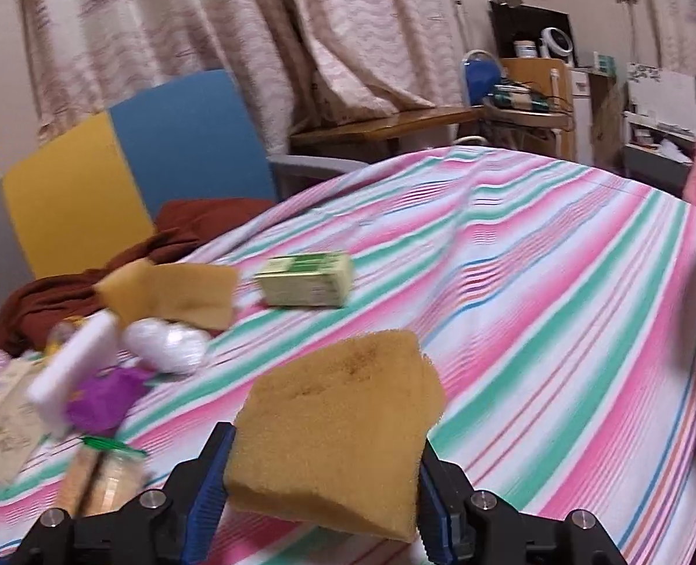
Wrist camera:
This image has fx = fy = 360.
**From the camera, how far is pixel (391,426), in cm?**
8.9 centimetres

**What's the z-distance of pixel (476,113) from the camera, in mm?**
1043 millimetres

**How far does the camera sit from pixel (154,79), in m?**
0.918 metres

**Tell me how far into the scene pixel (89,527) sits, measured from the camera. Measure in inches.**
2.0 inches

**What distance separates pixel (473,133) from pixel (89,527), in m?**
1.353 metres

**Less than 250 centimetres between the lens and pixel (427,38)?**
yes

